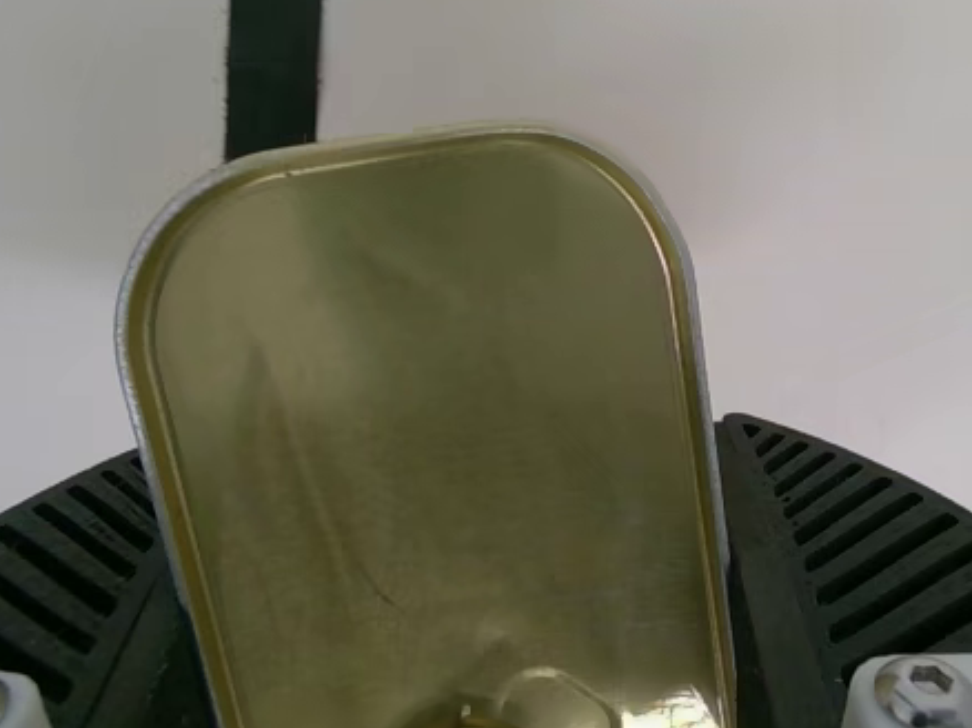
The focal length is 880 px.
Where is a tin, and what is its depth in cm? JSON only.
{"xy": [436, 427], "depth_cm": 8.6}
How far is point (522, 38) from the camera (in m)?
0.189
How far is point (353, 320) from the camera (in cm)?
8.4
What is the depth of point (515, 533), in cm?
8.8
